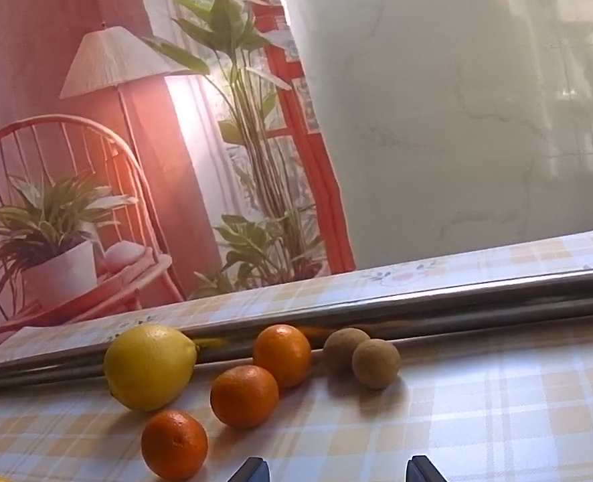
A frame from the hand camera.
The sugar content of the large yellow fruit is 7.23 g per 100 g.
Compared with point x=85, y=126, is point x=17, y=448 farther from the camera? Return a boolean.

False

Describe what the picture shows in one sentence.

A large yellow fruit, three small orange fruits and two small brown round fruits sit on a checked surface, with a picture of a chair, a lamp and plants behind them and two dark gripper tips at the bottom edge.

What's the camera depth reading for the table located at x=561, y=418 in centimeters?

19.1 centimeters from the camera.

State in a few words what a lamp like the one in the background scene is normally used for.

Lighting a room

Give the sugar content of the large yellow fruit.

7.23 g per 100 g

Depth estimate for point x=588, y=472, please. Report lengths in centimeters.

Approximately 15.6 centimeters.

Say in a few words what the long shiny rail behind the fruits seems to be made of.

Metal, by the look of it

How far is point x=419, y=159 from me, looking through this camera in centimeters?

The depth is 132.9 centimeters.

